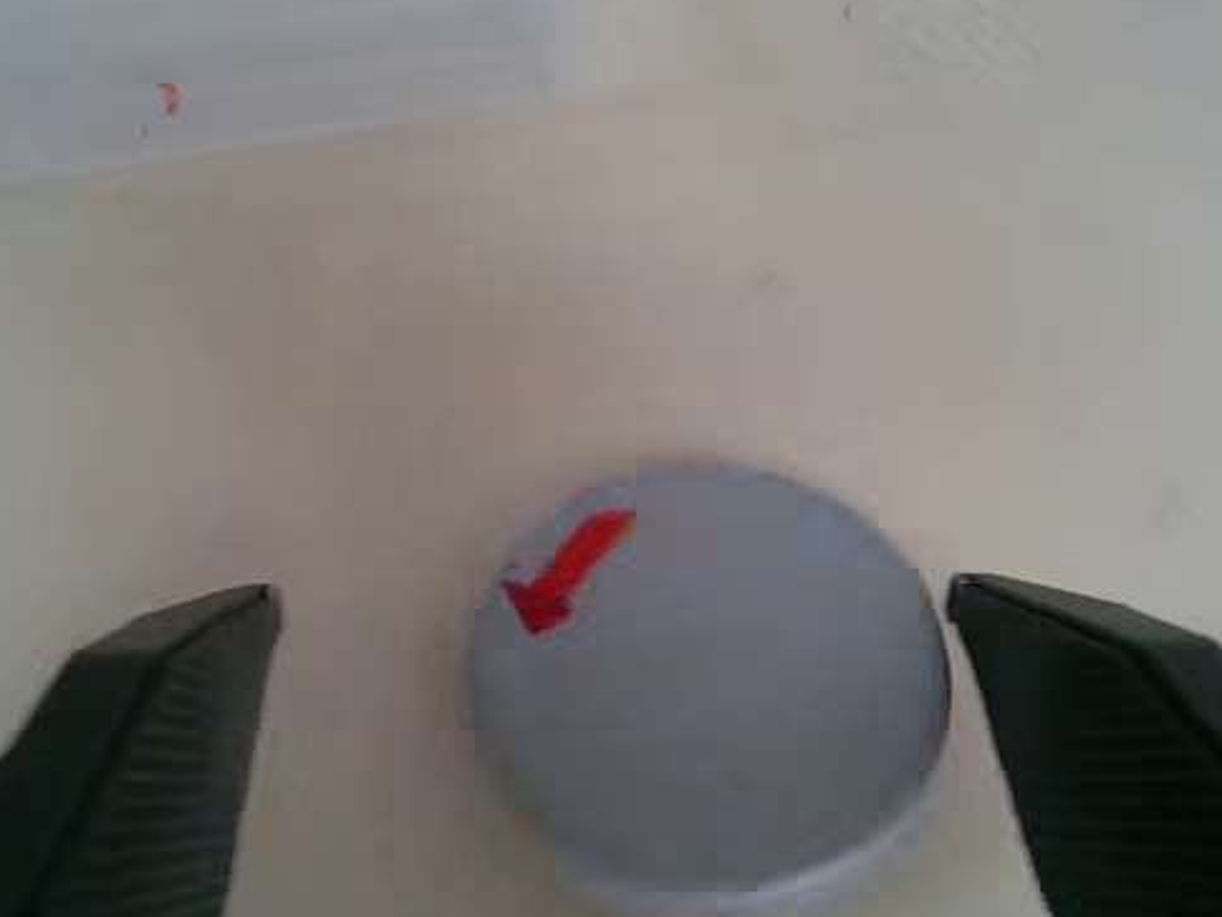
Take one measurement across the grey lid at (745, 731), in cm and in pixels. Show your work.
Actual size ~ 4.9 cm
Opposite edges: (566, 500), (857, 875)
Size in the image = sqrt((857 - 566)**2 + (875 - 500)**2) = 475 px
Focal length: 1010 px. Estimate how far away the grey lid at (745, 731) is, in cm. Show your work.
Distance from the camera = focal length * actual size / size in the image = 1010 * 4.9 / 475 = 10.4 cm
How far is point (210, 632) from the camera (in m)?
0.08
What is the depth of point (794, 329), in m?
0.15
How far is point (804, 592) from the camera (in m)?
0.10
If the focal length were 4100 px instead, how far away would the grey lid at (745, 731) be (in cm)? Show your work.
Distance from the camera = focal length * actual size / size in the image = 4100 * 4.9 / 475 = 42.3 cm
